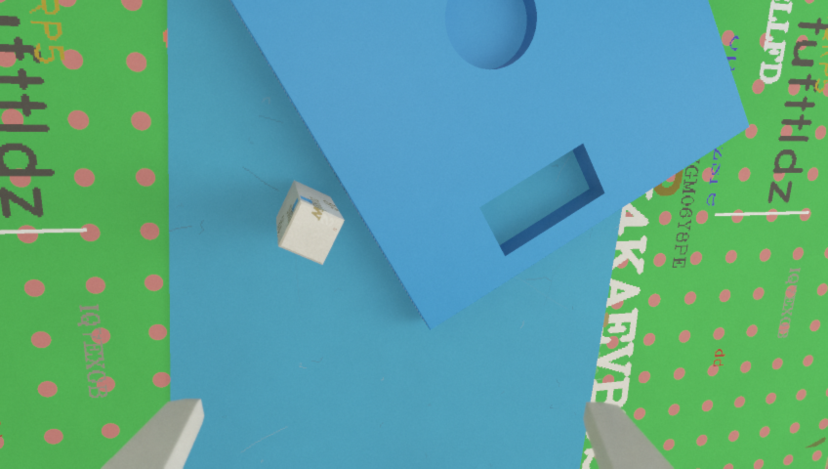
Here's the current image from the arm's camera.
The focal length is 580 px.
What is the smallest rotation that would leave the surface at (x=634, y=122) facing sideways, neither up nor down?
Around 90 degrees

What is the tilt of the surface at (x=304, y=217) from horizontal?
Around 0 degrees

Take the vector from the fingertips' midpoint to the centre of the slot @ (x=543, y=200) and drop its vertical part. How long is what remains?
Around 11 centimeters

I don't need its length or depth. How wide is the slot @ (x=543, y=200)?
Around 3 centimeters

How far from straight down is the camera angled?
Around 19 degrees

